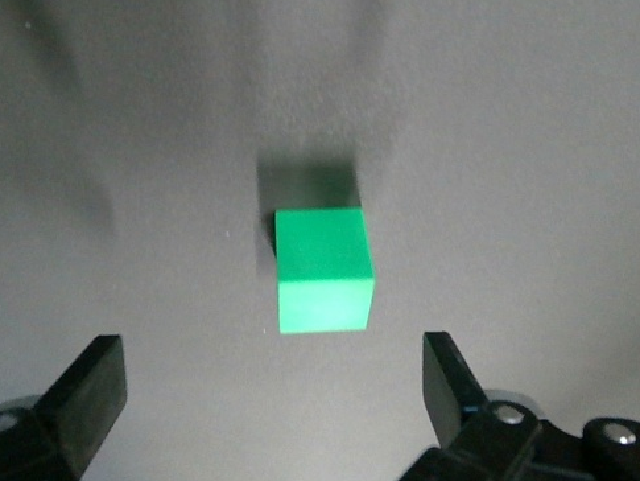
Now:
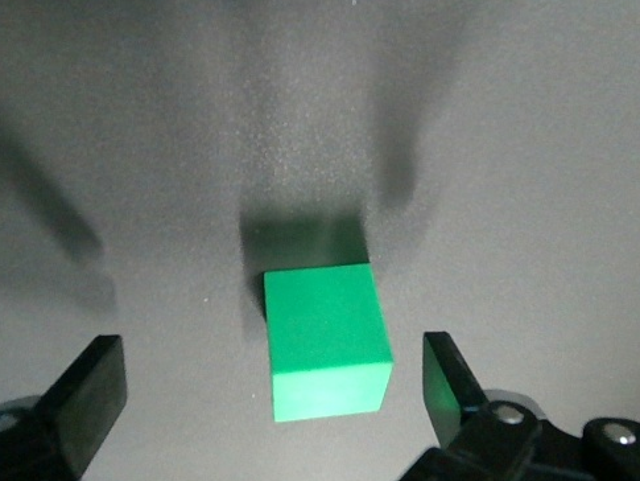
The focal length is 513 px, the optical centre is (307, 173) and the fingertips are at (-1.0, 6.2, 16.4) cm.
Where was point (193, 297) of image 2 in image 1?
[217, 231]
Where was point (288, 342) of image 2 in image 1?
[292, 264]
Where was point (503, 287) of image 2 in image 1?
[476, 232]
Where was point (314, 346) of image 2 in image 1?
[313, 264]
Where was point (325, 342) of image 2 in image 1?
[322, 262]
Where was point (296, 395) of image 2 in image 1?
[297, 306]
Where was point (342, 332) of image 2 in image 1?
[336, 256]
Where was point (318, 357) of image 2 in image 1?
[315, 273]
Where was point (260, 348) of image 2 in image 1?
[270, 282]
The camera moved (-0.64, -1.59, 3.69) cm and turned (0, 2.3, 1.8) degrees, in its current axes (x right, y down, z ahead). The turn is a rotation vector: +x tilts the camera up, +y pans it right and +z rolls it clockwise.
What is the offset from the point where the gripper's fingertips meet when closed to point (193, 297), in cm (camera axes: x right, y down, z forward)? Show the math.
Match in image 1: (217, 231)
Lens distortion: small
Corrected for the turn = (217, 231) rotated by (0, -2.3, -1.8) degrees = (198, 235)
Parallax in y = 235 − 297 = -62 px
Pixels from centre = 235 − 173 = 62 px
Depth = (focal length × move down − pixels from centre × move ahead) / parallax = (513 × (-1.59) − 62 × 3.69) / (-62) = (-815.67 − 228.78) / (-62) = -1044.45 / (-62) = 16.8 cm
Right of the camera = (x − centre x) × depth / focal length = (193 − 307) × 16.8 / 513 = -3.7 cm
Down from the camera = (y − centre y) × depth / focal length = (297 − 173) × 16.8 / 513 = 4.1 cm
Offset = (right, down, depth) − fingertips = (-3.7, 4.1, 16.8) − (-1.0, 6.2, 16.4) = (-2.7, -2.1, 0.4) cm
Would the fingertips close on that exact spot? no
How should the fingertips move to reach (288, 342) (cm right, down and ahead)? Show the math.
Match in image 1: (292, 264)
Lens distortion: small
Corrected for the turn = (292, 264) rotated by (0, -2.3, -1.8) degrees = (274, 265)
Parallax in y = 265 − 342 = -77 px
Pixels from centre = 265 − 173 = 92 px
Depth = (focal length × move down − pixels from centre × move ahead) / parallax = (513 × (-1.59) − 92 × 3.69) / (-77) = (-815.67 − 339.48) / (-77) = -1155.15 / (-77) = 15.0 cm
Right of the camera = (x − centre x) × depth / focal length = (288 − 307) × 15.0 / 513 = -0.6 cm
Down from the camera = (y − centre y) × depth / focal length = (342 − 173) × 15.0 / 513 = 4.9 cm
Offset = (right, down, depth) − fingertips = (-0.6, 4.9, 15.0) − (-1.0, 6.2, 16.4) = (0.4, -1.3, -1.4) cm
Would the fingertips close on that exact spot? maybe
